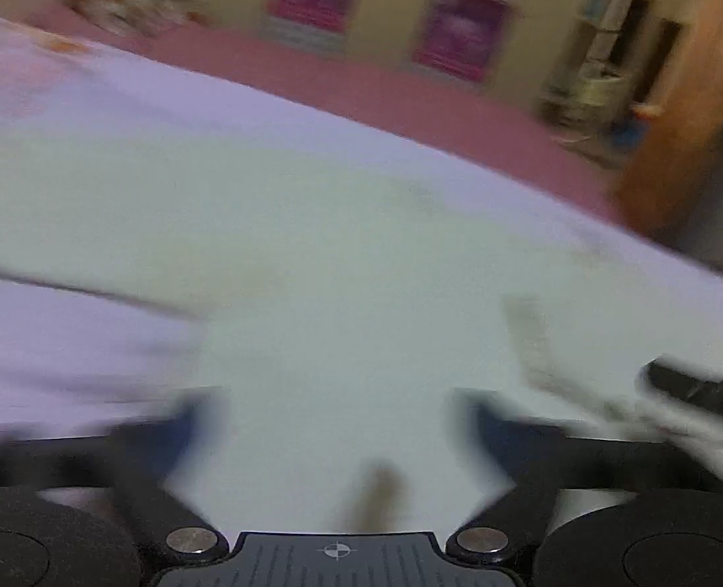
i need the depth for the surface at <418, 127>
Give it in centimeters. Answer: About 131.2 centimeters.
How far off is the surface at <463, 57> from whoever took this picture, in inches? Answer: Close to 91.6 inches.
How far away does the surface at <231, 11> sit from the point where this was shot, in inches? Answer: About 85.7 inches.
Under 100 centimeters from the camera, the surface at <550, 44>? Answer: no
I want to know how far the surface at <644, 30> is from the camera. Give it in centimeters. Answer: Maybe 515.8 centimeters.
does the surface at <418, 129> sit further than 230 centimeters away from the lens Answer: no
